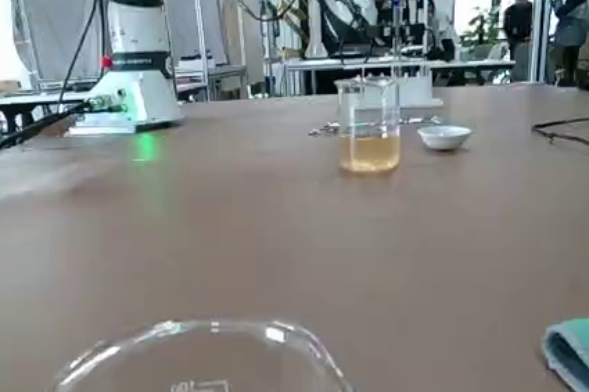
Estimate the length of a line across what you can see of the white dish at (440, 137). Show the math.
Real span ≈ 5.8 cm
Edges: (422, 137), (467, 137)
Span in pixels = 467 - 422 = 45 px
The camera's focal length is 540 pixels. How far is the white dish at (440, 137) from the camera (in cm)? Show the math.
Depth = focal length * real span / span in pixels = 540 * 5.8 / 45 = 69.6 cm
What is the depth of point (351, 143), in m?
0.610
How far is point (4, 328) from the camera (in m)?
0.294
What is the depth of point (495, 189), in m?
0.518
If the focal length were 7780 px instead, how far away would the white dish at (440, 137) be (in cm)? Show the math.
Depth = focal length * real span / span in pixels = 7780 * 5.8 / 45 = 1002.8 cm
